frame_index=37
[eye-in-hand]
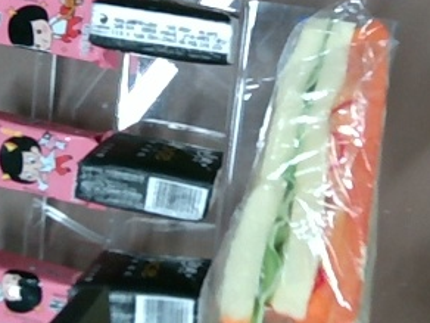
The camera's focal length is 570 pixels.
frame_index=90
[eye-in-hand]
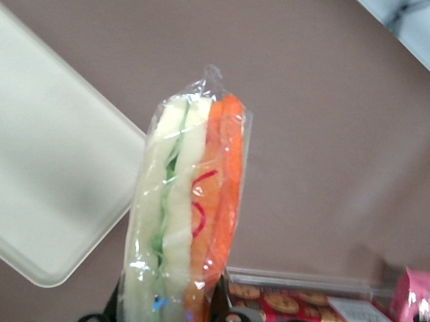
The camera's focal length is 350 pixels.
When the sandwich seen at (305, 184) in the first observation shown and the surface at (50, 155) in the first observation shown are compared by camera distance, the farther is the surface at (50, 155) in the first observation shown.
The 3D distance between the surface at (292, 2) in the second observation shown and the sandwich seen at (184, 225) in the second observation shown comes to 498 millimeters.
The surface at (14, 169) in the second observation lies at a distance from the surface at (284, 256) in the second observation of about 421 millimeters.
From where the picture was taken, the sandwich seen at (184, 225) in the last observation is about 125 millimeters away.
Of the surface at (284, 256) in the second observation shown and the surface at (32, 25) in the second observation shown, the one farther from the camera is the surface at (284, 256) in the second observation shown.
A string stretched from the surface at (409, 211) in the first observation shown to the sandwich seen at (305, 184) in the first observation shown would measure 252 millimeters.
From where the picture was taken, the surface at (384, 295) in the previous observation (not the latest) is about 461 millimeters away.
